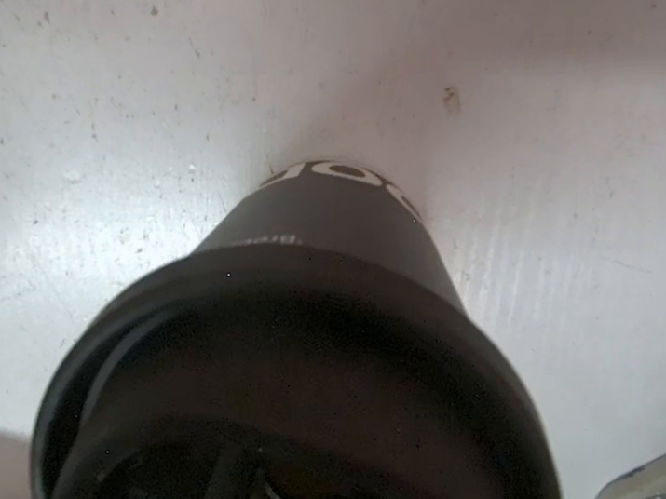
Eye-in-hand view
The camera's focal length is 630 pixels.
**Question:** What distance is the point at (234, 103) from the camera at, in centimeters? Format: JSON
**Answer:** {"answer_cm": 19.2}

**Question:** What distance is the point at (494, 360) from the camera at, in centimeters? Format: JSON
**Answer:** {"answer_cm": 9.5}

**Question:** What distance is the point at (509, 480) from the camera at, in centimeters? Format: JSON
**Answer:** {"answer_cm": 9.8}

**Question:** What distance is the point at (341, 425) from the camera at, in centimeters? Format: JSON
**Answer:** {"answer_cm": 8.1}

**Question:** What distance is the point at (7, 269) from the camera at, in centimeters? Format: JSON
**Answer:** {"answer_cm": 21.6}

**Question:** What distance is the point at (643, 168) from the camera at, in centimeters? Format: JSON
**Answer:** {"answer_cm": 19.6}

